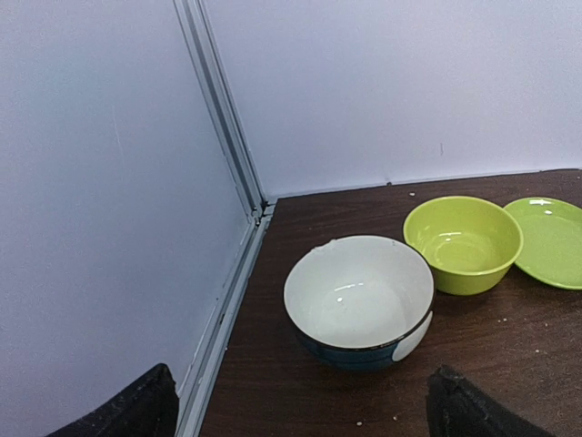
1. To drag the green bowl at pixel <469, 240> toward the centre of the photo, which way should it be pulled, left or right?
left
2. If you ran np.fliplr on the photo, which side would the green bowl at pixel <469, 240> appear on, right or left?
left
